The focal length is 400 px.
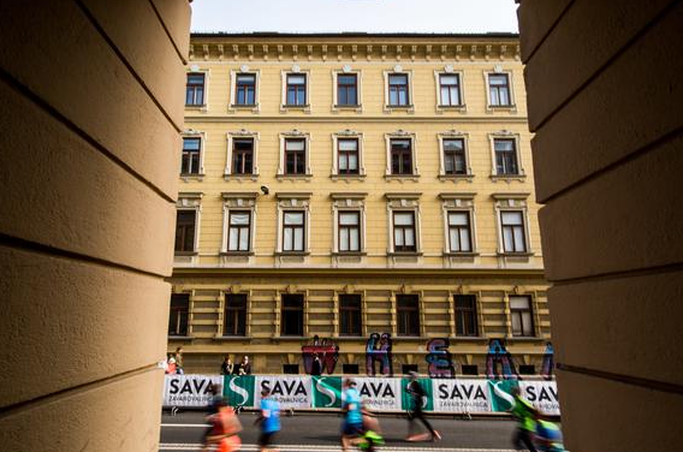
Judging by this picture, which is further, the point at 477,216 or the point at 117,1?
the point at 477,216

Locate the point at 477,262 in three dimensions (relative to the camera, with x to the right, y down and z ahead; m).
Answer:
(6.26, 1.69, 18.20)

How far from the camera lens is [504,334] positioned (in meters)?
17.4

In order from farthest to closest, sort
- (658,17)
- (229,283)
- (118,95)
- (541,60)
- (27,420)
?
(229,283) > (541,60) > (118,95) > (658,17) > (27,420)

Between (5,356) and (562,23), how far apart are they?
340cm

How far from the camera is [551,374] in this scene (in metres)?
16.7

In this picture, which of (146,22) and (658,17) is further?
(146,22)

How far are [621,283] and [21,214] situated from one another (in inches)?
107

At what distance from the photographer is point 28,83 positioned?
5.05 ft

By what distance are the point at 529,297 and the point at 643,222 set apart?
17.9 meters

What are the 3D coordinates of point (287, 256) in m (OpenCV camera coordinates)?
(-2.44, 1.41, 18.17)

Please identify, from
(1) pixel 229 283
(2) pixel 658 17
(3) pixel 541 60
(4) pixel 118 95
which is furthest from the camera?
(1) pixel 229 283

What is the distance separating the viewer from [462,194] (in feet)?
62.3

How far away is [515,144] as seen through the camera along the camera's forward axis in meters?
20.0

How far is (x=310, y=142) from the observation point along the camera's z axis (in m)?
19.9

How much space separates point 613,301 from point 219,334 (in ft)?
56.7

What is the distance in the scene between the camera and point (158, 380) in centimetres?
281

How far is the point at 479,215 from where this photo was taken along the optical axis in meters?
18.9

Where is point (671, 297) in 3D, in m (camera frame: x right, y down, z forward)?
(1.45, 0.32, 1.74)

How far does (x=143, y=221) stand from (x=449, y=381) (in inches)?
561

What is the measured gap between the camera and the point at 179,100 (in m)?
3.20

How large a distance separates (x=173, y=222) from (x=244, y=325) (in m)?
15.5
